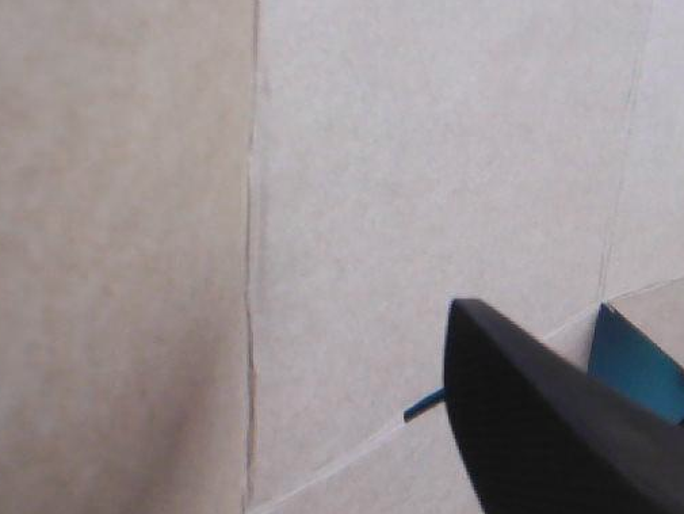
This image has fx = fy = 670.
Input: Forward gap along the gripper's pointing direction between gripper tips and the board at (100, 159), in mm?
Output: 15 mm in the pointing direction.
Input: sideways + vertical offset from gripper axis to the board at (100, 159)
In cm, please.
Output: The gripper should go 3.0 cm left and 3.2 cm up.
